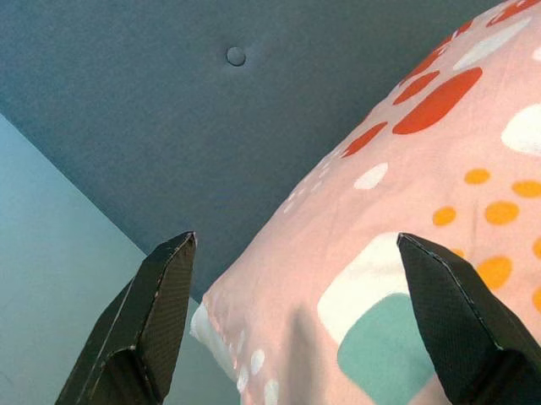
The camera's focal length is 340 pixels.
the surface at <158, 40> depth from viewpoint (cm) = 37.3
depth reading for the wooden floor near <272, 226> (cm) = no wooden floor visible
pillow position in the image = <423, 169>
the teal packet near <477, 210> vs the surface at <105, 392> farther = not in view
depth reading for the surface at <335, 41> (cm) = 45.6
